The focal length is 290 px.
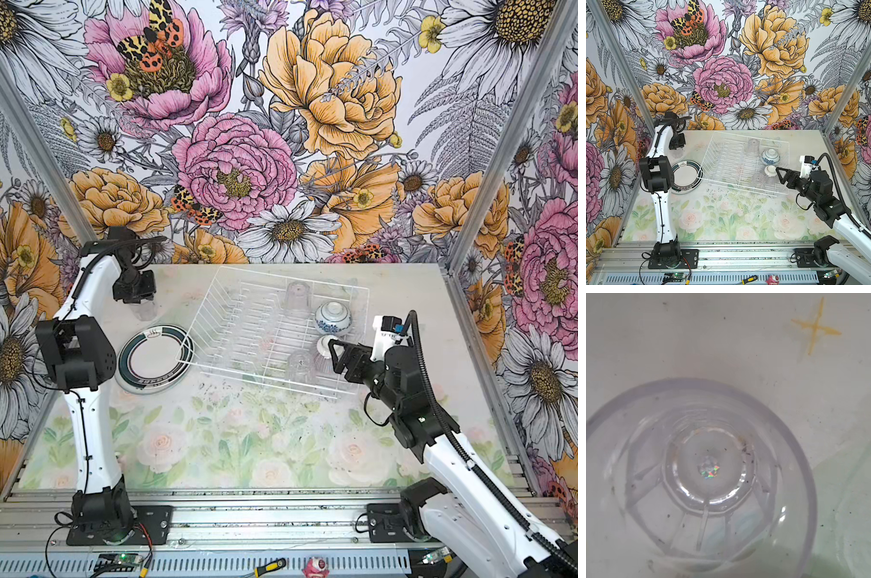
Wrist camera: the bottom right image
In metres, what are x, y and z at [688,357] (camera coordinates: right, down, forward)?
(-0.023, -0.043, 0.182)

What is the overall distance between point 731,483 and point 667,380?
0.070 metres

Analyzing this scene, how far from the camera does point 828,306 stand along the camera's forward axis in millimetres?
174

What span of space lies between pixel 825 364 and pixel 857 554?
0.118 metres

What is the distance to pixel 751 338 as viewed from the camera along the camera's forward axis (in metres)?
0.178

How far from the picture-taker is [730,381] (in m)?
0.181

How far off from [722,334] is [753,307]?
0.024 m

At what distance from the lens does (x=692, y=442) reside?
18.0 cm

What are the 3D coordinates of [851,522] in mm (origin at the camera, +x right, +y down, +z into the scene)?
(81, 54, 179)

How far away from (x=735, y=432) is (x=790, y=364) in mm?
52

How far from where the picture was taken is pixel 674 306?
0.181 m

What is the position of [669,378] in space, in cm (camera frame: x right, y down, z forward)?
(-3.4, -3.1, 18.3)

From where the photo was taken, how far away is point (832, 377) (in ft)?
0.577

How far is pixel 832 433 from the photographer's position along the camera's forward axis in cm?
17.7

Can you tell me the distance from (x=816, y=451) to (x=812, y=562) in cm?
7.0

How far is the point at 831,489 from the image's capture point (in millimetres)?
179

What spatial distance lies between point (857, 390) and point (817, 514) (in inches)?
3.07

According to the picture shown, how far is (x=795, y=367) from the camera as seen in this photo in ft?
0.581
